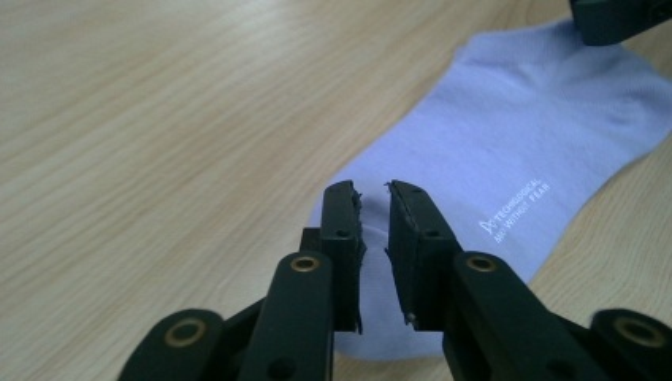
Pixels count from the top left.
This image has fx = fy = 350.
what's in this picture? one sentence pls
A black two-jaw gripper is over a lavender sock with white printed text, lying on a light wood-grain surface, with part of another black object at the top right.
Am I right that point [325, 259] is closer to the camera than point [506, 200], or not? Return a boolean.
true
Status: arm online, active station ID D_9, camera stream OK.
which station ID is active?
The active station ID is D_9.
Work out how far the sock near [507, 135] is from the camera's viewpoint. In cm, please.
around 15.5 cm
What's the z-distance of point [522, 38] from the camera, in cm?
around 17.8 cm
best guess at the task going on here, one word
Folding
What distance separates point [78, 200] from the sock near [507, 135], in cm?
around 19.0 cm
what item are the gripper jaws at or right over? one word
Sock
